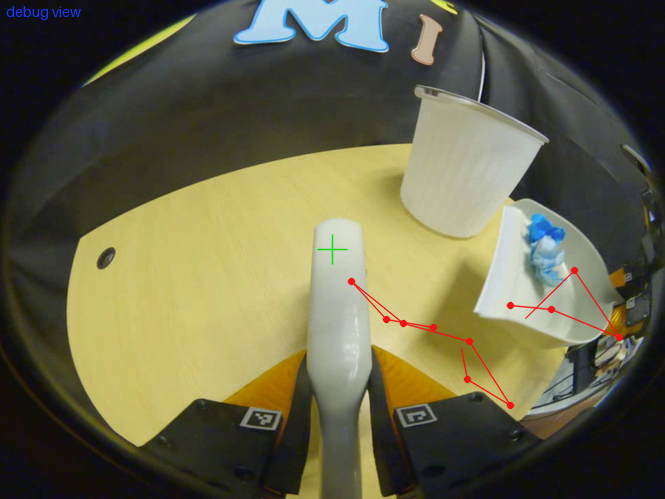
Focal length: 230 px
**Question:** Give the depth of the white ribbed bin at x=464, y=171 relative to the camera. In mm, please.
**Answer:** 248 mm

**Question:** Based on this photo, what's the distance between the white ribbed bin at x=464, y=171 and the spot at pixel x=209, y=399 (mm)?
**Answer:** 449 mm

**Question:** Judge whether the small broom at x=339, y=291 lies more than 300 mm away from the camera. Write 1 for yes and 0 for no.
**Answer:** 0

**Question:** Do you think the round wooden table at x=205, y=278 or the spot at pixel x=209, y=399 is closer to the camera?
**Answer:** The spot at pixel x=209, y=399

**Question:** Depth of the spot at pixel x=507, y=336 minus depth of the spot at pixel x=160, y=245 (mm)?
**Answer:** -63 mm

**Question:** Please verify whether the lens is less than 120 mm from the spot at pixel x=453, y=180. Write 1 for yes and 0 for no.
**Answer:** 0

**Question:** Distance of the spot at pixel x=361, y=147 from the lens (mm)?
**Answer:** 589 mm

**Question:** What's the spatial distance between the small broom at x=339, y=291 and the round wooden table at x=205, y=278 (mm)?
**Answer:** 221 mm

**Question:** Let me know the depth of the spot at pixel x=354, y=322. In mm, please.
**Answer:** 121 mm

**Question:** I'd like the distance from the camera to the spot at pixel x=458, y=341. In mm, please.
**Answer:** 226 mm

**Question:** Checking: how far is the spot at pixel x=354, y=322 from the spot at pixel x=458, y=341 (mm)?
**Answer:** 201 mm

